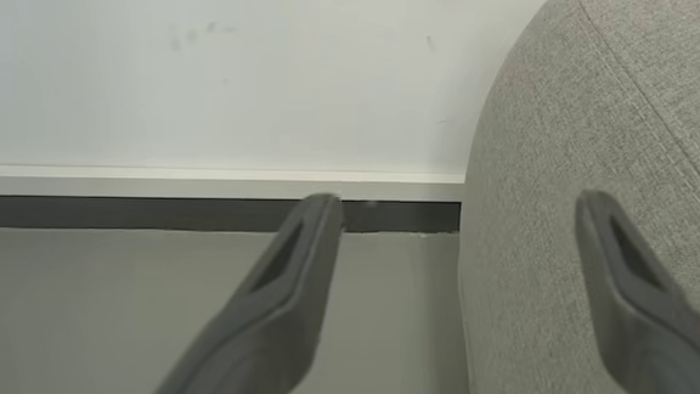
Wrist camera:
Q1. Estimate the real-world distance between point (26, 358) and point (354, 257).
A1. 260 millimetres

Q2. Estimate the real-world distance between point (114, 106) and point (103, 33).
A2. 62 millimetres

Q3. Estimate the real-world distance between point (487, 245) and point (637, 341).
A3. 209 millimetres

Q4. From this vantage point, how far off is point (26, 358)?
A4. 493 millimetres

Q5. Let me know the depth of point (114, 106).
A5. 519 millimetres

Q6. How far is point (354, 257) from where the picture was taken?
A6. 556 millimetres

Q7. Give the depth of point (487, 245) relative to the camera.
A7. 281 millimetres

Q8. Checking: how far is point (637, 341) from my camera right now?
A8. 73 millimetres

